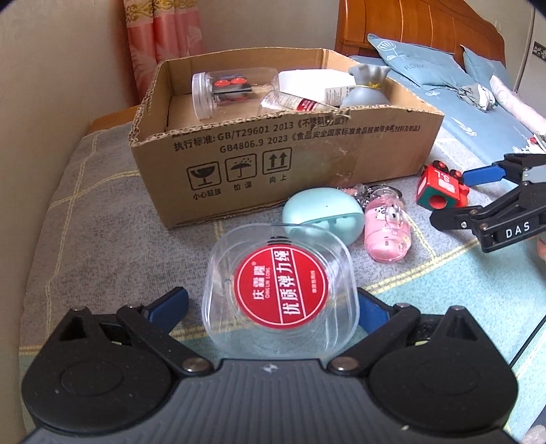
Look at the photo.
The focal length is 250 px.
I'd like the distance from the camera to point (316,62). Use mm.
338 mm or so.
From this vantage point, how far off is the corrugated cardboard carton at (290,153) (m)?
Looks like 0.164 m.
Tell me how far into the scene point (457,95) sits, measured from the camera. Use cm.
Looks like 82.5 cm.
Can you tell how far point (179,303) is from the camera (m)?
About 0.124 m from the camera.
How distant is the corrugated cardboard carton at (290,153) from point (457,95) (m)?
It comes to 1.235 m.
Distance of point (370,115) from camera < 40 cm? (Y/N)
Y.
